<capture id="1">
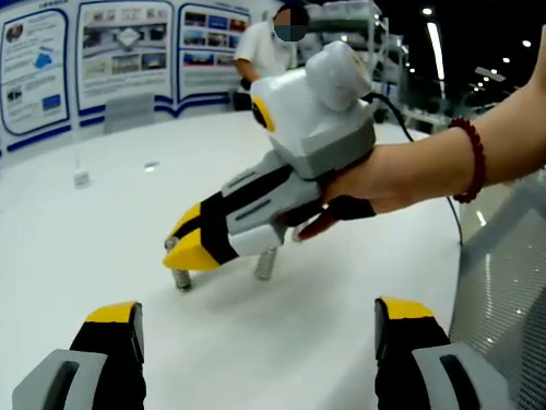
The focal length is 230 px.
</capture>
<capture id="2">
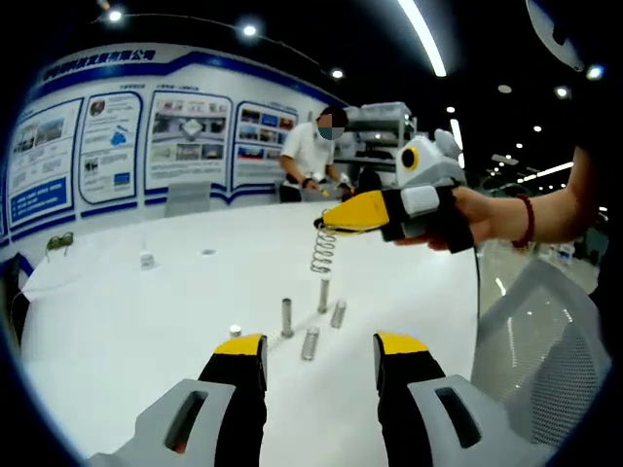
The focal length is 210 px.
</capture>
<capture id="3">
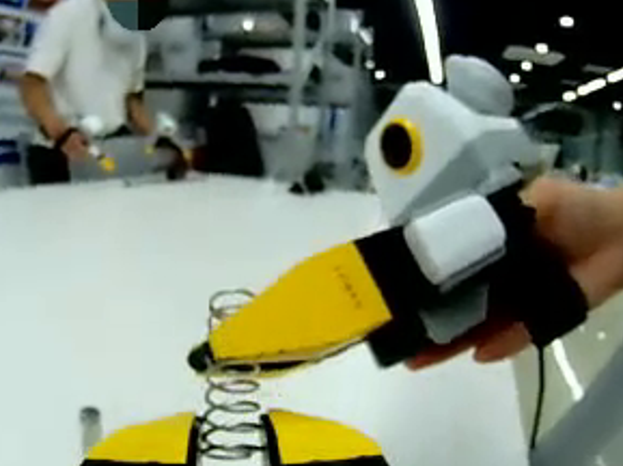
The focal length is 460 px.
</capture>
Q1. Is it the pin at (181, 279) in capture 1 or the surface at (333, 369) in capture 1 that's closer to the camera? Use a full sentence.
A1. When the pin at (181, 279) in capture 1 and the surface at (333, 369) in capture 1 are compared by distance to the camera, the closer is the surface at (333, 369) in capture 1.

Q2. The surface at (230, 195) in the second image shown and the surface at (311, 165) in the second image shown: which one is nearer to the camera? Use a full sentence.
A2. Depth-wise, of the surface at (230, 195) in the second image shown and the surface at (311, 165) in the second image shown, the nearer is the surface at (311, 165) in the second image shown.

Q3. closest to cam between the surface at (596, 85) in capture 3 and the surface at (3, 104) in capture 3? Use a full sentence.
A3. Comparing the surface at (596, 85) in capture 3 with the surface at (3, 104) in capture 3, the nearer to the camera is the surface at (3, 104) in capture 3.

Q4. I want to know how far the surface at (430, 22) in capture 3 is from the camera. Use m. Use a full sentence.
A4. The camera sees the surface at (430, 22) in capture 3 at a depth of 5.059 meters.

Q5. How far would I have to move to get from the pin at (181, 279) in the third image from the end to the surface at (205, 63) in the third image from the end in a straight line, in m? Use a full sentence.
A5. In the real scene, the pin at (181, 279) in the third image from the end and the surface at (205, 63) in the third image from the end are separated by 2.537 meters, point to point.

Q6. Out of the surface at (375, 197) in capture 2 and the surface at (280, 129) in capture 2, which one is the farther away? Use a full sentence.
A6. Looking at the surface at (375, 197) in capture 2 and the surface at (280, 129) in capture 2, the one further back is the surface at (280, 129) in capture 2.

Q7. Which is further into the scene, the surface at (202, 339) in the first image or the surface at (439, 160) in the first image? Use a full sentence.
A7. Seen from the camera, of the surface at (202, 339) in the first image and the surface at (439, 160) in the first image the further one is the surface at (202, 339) in the first image.

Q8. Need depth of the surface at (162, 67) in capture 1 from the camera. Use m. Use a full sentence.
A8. The depth of the surface at (162, 67) in capture 1 is 1.748 meters.

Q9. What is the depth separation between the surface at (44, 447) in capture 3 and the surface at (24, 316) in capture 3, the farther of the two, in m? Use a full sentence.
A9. The additional distance from the camera to the surface at (24, 316) in capture 3, beyond the surface at (44, 447) in capture 3, is 0.165 meters.

